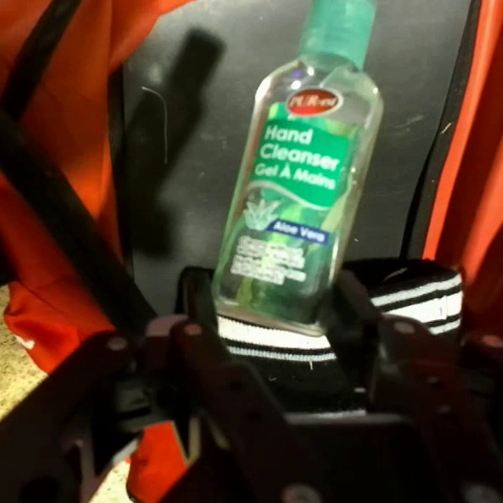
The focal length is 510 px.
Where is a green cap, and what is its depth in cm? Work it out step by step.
Location: (337, 28)
Opposite edges: (305, 23), (370, 35)
Size in the image = sqrt((370 - 305)**2 + (35 - 23)**2) = 66 px
Actual size ~ 2.0 cm
Depth = focal length * actual size / size in the image = 510 * 2.0 / 66 = 15.5 cm
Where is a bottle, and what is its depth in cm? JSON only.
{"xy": [297, 189], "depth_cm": 14.8}
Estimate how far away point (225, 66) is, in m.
0.294
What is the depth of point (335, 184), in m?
0.148
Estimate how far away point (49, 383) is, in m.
0.104
